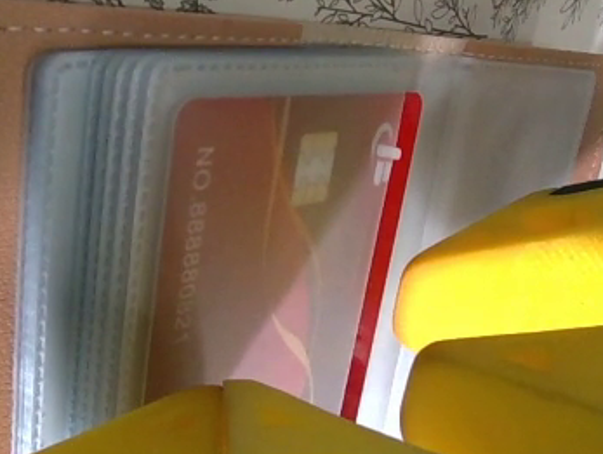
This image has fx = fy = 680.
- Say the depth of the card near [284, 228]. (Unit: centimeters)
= 9.9
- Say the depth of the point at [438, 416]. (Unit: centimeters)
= 8.9
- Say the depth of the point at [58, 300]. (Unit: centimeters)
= 7.9
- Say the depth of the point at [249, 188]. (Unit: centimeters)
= 9.0
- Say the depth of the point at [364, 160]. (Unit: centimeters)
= 10.9
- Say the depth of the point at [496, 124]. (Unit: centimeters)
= 14.7
